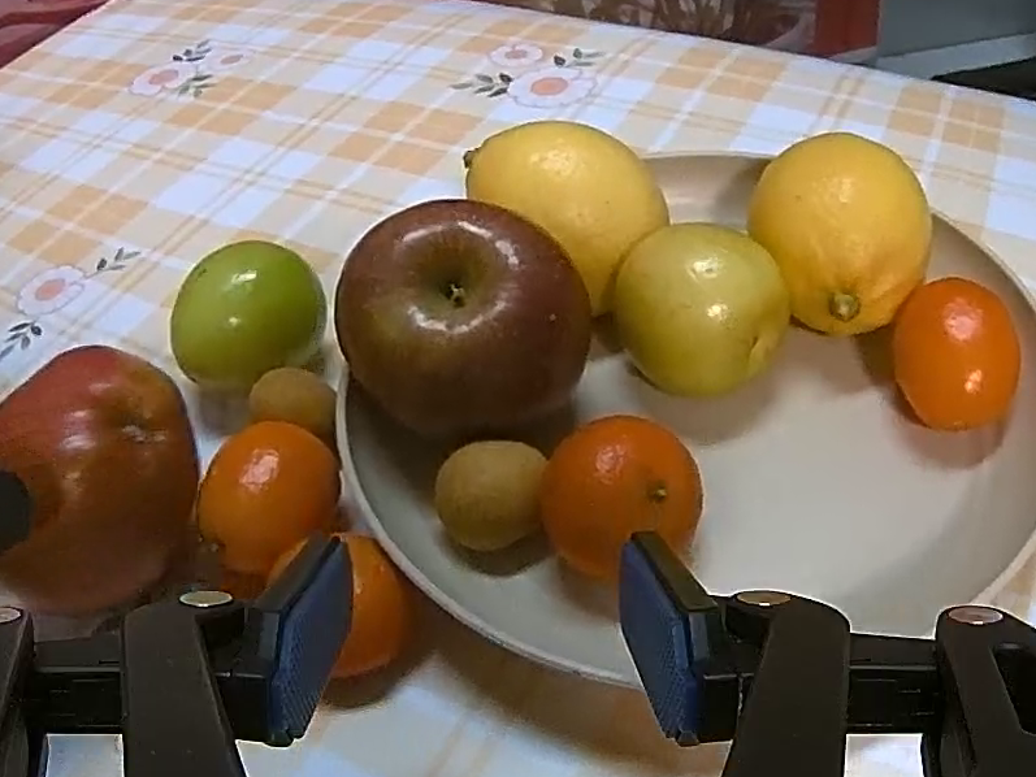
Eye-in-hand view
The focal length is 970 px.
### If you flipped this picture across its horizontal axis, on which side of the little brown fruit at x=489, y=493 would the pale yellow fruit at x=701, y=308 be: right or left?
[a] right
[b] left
[a] right

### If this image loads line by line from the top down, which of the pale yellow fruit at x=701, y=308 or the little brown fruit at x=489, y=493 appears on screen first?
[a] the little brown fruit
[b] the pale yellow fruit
[b] the pale yellow fruit

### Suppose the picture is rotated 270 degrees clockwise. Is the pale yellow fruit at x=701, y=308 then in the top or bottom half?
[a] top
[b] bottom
[a] top

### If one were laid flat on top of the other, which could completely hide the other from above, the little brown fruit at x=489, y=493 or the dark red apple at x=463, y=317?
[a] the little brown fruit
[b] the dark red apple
[b] the dark red apple

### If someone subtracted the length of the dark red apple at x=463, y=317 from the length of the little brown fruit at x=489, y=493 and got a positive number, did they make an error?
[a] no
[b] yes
[b] yes

